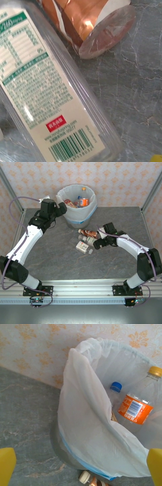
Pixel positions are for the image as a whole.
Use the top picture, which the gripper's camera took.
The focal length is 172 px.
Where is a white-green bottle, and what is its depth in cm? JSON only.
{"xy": [48, 104], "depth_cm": 11.1}
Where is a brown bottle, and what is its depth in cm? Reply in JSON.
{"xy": [91, 16], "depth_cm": 11.1}
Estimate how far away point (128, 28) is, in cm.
14.0
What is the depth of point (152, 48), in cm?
16.9
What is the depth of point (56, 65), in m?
0.12
